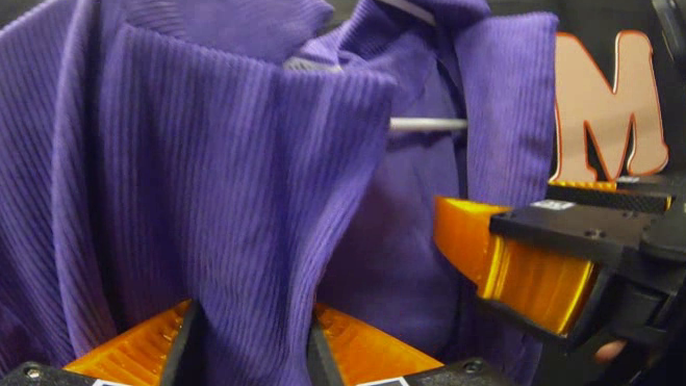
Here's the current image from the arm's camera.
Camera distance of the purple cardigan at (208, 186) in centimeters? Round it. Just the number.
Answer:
11
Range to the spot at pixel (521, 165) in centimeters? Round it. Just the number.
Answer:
14
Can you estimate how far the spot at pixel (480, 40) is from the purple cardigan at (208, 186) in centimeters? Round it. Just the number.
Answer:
16
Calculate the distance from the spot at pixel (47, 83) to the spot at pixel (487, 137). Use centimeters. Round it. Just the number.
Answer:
20
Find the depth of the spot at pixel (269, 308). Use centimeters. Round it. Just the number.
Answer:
13
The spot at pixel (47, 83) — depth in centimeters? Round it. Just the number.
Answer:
8
